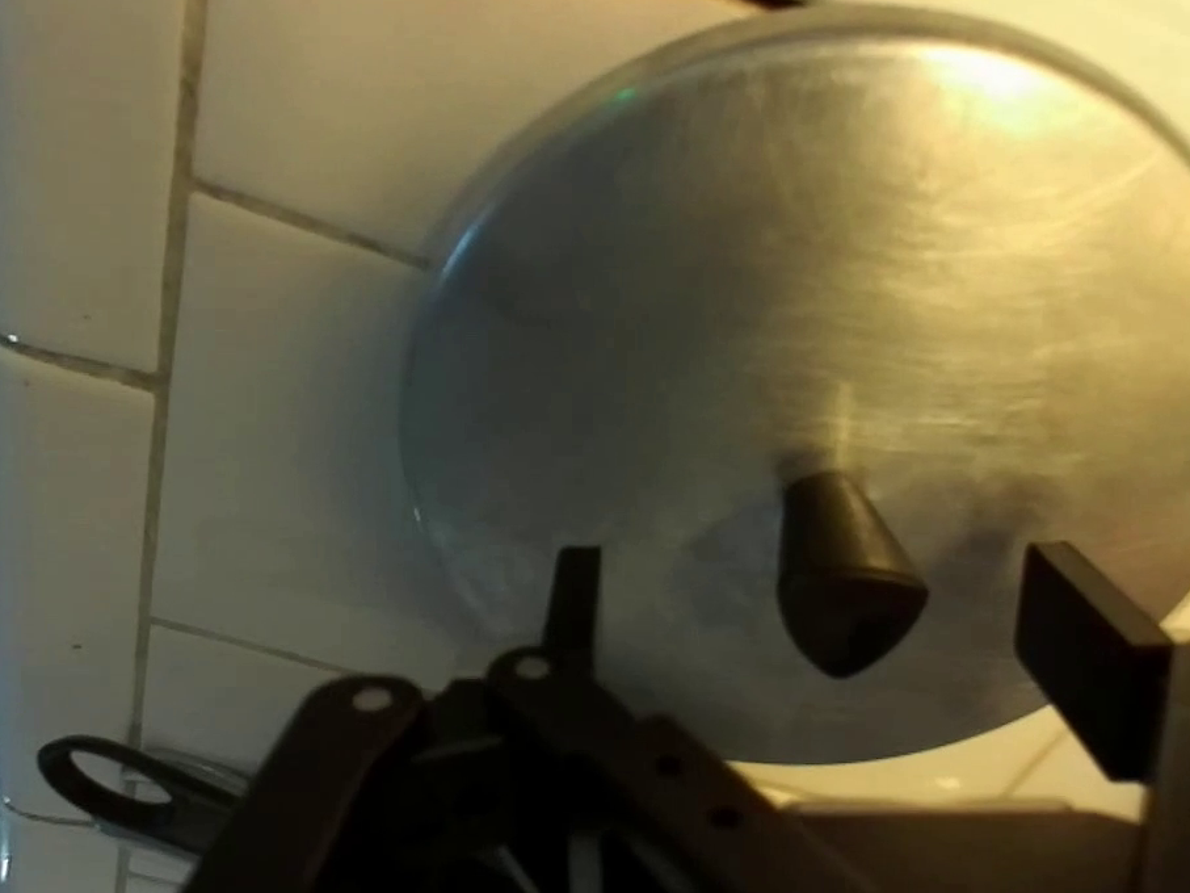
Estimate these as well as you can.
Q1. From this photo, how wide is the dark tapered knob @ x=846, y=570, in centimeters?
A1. 2.0

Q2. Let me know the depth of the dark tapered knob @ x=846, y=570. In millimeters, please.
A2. 135

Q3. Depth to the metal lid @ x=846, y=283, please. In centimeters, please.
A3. 14.6

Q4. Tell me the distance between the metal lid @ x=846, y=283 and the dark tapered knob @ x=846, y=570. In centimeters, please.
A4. 4.4

